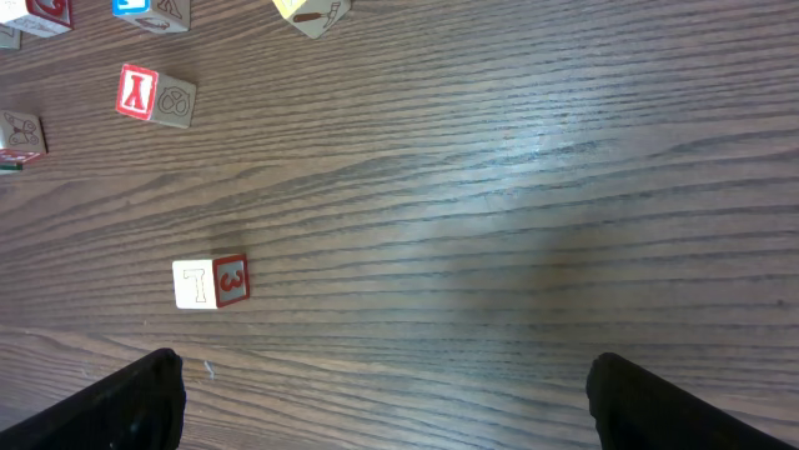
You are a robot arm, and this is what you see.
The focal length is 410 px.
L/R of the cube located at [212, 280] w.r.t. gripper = left
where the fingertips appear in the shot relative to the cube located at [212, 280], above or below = below
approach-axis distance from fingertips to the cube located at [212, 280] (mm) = 127
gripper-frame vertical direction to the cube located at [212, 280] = down
